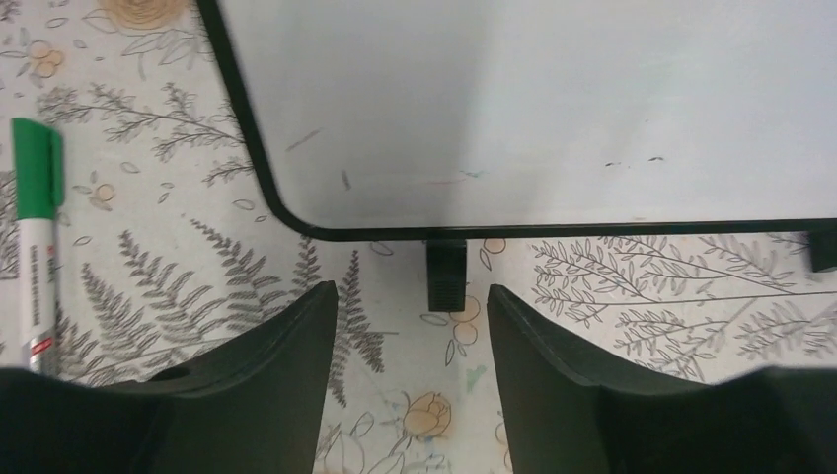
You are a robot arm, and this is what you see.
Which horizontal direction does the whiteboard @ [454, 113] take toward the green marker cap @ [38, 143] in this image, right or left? left
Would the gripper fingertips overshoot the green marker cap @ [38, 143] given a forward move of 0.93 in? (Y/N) N
